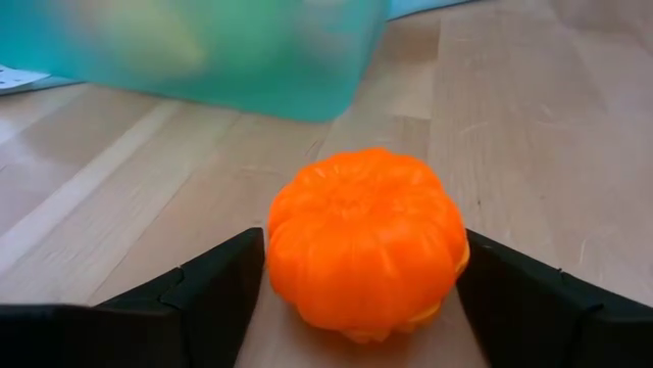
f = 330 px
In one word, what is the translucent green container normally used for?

Storage

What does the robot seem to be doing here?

Grasping an object on a table

Check if the surface at x=287, y=316 is closer to camera than the surface at x=325, y=73. Answer yes or no.

Yes.

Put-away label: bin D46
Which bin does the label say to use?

Bin D46

depth of the surface at x=363, y=67 relative to the surface at x=275, y=167, how much more
Round it. Use a full sentence.

The distance from the camera to the surface at x=363, y=67 exceeds that to the surface at x=275, y=167 by 0.04m.

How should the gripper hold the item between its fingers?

Close on it gently from both sides so it isn't squashed or knocked away.

the surface at x=94, y=254 or the orange toy pumpkin at x=362, y=239 nearer to camera
Use a full sentence.

Of the surface at x=94, y=254 and the orange toy pumpkin at x=362, y=239, the camera is closer to the orange toy pumpkin at x=362, y=239.

